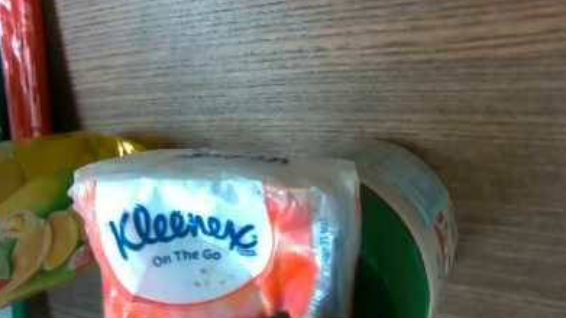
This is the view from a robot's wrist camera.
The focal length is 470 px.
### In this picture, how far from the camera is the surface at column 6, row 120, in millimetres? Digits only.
261

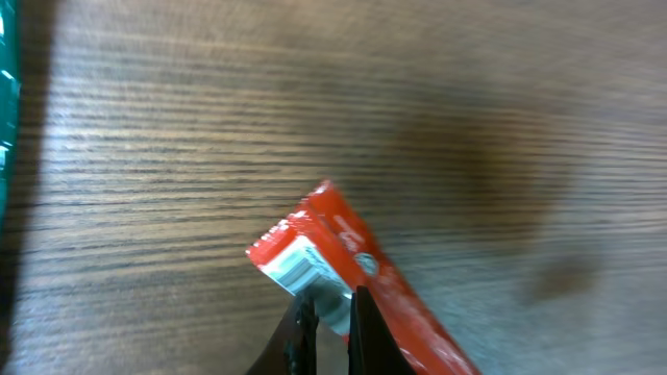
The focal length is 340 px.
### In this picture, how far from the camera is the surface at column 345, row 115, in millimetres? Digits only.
103

